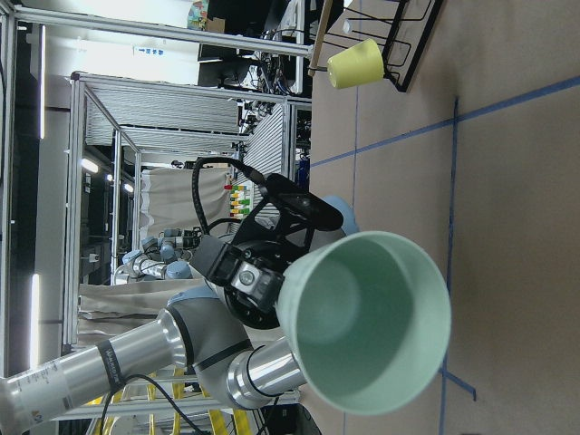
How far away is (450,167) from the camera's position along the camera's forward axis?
2.175ft

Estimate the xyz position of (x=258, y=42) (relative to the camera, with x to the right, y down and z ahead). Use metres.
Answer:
(-0.104, -0.557, 1.340)

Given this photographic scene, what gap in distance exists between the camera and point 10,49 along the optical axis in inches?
47.49

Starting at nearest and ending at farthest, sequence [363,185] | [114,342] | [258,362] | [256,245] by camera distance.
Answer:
[256,245] < [258,362] < [114,342] < [363,185]

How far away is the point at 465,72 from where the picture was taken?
63.4cm

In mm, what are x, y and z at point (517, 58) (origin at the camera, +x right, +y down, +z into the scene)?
(288, -201, 531)

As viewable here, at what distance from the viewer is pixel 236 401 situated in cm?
56.9

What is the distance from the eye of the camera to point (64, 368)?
566mm

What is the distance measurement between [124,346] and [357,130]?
0.72 metres

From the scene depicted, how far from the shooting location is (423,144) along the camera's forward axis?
2.433 ft

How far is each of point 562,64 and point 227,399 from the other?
0.59 m

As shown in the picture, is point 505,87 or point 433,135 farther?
point 433,135

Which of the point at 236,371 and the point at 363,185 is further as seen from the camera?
the point at 363,185

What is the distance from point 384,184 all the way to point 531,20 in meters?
0.42

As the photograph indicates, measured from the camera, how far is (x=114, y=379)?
22.67 inches

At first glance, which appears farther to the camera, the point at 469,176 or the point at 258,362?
the point at 469,176

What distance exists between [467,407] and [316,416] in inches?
30.04

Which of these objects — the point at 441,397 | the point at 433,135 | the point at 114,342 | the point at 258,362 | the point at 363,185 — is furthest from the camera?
the point at 363,185

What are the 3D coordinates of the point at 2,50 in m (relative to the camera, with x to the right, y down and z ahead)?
(-0.831, -0.478, 1.198)

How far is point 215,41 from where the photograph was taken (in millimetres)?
1322

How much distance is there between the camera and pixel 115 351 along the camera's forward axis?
0.58 meters

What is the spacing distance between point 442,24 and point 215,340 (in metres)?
0.62

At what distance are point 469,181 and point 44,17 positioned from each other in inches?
48.95
